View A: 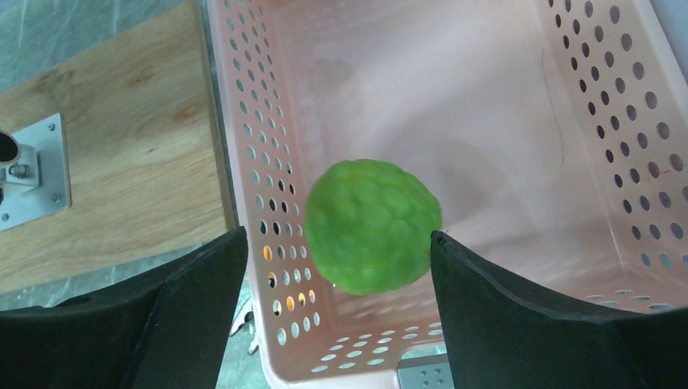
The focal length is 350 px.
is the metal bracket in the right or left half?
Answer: Left.
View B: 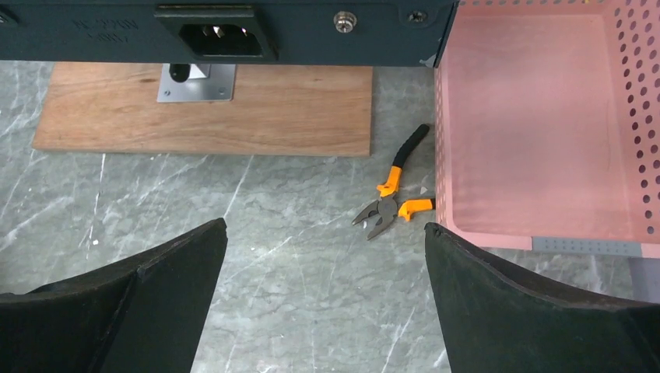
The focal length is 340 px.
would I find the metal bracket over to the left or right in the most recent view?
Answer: Left.
